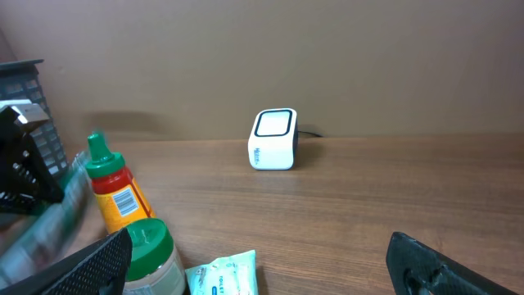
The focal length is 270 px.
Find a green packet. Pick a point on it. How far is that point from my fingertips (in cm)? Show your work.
Where the fingertips would meet: pixel (258, 244), depth ~ 9.5 cm
Green packet: pixel (226, 277), depth ~ 27.2 cm
Forward = object depth - fingertip depth = 27.2 - 9.5 = 17.7 cm
Right of the fingertips ~ -3.4 cm
Down from the fingertips ~ 10.0 cm
Distance = sqrt(forward**2 + right**2 + down**2) = sqrt(17.7**2 + (-3.4)**2 + 10.0**2) = 20.6 cm
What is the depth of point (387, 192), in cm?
40.8
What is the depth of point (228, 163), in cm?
58.8
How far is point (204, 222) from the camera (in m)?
0.415
